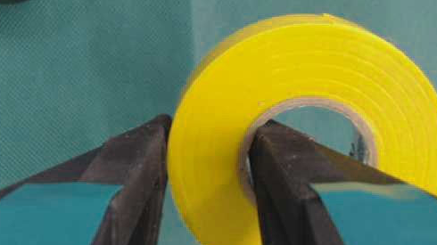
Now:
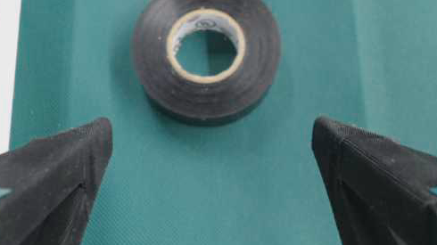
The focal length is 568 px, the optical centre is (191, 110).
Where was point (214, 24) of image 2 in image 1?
out of view
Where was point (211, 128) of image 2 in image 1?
[8, 5]
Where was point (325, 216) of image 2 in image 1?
[140, 104]
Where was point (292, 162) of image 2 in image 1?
[103, 45]
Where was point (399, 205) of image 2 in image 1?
on the gripper
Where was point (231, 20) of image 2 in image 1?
out of view
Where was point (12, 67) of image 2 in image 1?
out of view
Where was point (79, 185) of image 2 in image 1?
on the gripper
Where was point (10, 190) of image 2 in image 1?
on the gripper
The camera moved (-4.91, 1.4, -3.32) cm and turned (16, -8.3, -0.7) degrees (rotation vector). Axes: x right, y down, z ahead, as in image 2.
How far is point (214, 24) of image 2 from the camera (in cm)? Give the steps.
Same point in image 1: out of view, so can't triangulate
Depth ≈ 27.8 cm
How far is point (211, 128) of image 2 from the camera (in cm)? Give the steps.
Same point in image 1: (8, 5)
Lens distortion: small
With the camera's turn undone = (8, 5) rotated by (-16, 8.3, 0.7) degrees = (98, 164)
Disparity in x = 98 - 211 = -113 px
Pixels from centre = 98 - 191 = -93 px
Depth = (focal length · move right - pixels from centre · move ahead) / disparity = (568 · (-4.91) - (-93) · (-3.32)) / (-113) = (-2788.88 - 308.76) / (-113) = -3097.64 / (-113) = 27.4 cm
